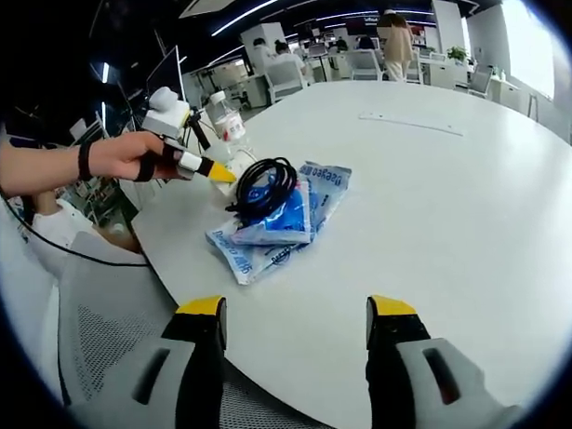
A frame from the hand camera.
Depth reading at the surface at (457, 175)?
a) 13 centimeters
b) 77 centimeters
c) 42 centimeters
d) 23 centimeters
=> d)
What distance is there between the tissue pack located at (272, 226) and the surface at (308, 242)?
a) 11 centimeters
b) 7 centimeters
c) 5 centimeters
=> c)
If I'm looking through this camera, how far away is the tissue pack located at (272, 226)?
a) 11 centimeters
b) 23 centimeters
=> b)
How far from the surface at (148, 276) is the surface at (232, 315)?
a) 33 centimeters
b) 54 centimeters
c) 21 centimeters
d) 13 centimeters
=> c)
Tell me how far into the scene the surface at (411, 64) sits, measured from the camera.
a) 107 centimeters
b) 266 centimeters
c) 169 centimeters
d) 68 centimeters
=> c)
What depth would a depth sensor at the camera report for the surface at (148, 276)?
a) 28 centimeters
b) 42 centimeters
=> a)
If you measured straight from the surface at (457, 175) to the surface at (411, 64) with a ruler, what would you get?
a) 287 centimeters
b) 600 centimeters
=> a)
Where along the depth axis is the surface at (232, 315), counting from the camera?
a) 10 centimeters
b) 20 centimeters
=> b)
